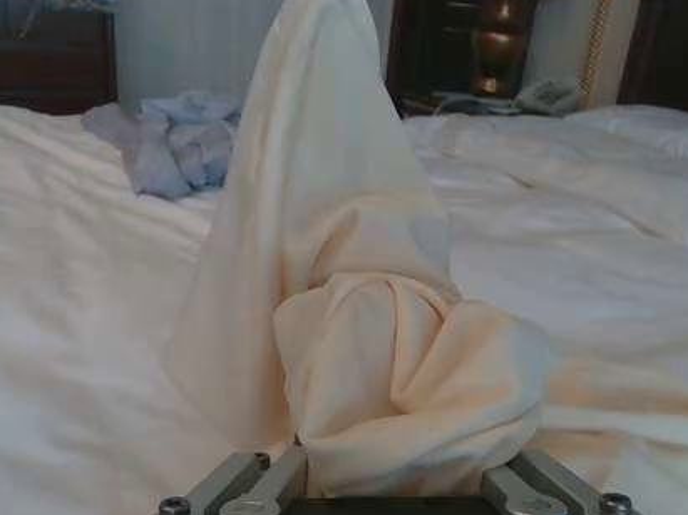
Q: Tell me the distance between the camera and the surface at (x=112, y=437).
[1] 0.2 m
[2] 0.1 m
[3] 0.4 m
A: [3] 0.4 m
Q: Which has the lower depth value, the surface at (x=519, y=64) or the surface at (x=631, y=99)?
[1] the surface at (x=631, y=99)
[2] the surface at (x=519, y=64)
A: [1] the surface at (x=631, y=99)
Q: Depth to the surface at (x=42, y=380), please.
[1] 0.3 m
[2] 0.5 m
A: [2] 0.5 m
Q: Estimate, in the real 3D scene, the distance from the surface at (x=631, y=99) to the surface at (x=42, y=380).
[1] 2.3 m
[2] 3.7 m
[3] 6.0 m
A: [1] 2.3 m
